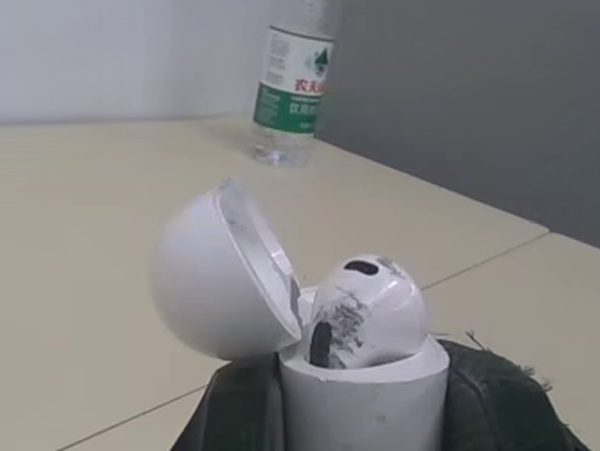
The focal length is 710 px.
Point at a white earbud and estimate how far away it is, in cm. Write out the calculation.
Position in the image: (368, 311)
Opposite edges: (312, 312), (426, 312)
Size in pixels = 426 - 312 = 114 px
Real size ~ 1.3 cm
Distance = focal length * real size / size in pixels = 710 * 1.3 / 114 = 8.1 cm
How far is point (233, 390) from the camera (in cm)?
7.7
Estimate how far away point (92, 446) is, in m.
0.278
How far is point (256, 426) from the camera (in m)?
0.071
